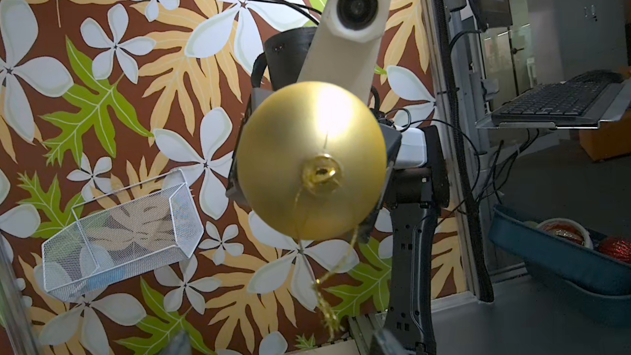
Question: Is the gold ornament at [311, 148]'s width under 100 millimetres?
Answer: Yep.

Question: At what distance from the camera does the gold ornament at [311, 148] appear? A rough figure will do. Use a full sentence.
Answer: The gold ornament at [311, 148] is at a depth of 108 millimetres.

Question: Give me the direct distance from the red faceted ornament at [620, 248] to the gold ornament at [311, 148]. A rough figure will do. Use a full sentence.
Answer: The direct distance between the red faceted ornament at [620, 248] and the gold ornament at [311, 148] works out to 780 millimetres.

